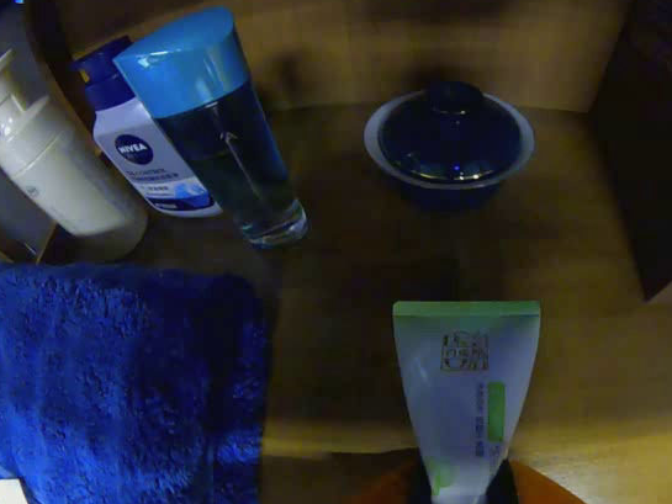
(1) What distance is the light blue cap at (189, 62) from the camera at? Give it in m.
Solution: The light blue cap at (189, 62) sits about 0.108 m away.
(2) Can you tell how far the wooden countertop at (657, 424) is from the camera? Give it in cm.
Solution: 11.6 cm, roughly.
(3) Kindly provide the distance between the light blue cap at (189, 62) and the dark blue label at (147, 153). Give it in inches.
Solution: Best guess: 3.6 in.
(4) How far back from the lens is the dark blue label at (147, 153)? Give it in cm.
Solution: Depth: 18.4 cm.
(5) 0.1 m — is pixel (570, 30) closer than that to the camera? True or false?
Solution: False
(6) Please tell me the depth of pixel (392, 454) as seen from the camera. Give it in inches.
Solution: Maybe 5.7 in.
